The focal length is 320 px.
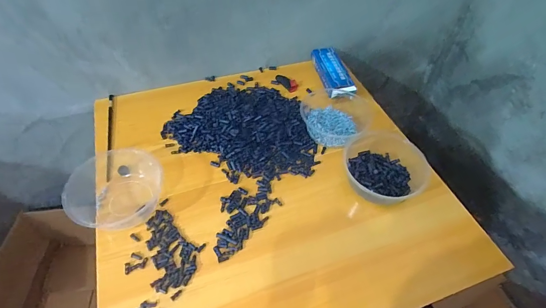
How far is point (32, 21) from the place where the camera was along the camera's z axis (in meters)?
0.568

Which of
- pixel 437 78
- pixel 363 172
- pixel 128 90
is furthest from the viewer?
pixel 437 78

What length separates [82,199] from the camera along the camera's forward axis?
59.7cm

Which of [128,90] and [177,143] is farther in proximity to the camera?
[128,90]

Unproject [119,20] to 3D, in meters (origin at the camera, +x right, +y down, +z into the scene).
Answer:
(-0.295, -0.257, 0.612)

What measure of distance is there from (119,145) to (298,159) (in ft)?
1.130

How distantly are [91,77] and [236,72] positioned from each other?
31.1cm

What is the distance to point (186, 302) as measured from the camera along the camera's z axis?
44.1cm

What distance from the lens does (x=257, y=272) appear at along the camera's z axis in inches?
18.39

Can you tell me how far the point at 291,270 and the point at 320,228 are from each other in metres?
0.086

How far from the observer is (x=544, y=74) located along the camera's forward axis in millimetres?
666

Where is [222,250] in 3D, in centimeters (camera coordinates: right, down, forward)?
(-7.7, 14.7, 48.4)

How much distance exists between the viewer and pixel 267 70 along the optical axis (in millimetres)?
767

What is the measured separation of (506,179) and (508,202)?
0.219ft

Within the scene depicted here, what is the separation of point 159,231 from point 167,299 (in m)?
0.106

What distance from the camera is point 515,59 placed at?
2.370 ft

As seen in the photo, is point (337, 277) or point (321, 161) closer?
point (337, 277)

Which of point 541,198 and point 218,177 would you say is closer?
point 218,177

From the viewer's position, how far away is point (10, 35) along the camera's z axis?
57.6 cm

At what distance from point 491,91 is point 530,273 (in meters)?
0.497

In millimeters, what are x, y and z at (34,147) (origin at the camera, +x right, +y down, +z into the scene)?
(-563, -15, 751)

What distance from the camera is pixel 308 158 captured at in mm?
602

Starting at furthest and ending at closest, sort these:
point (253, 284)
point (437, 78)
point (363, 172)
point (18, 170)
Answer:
point (437, 78) > point (18, 170) > point (363, 172) > point (253, 284)
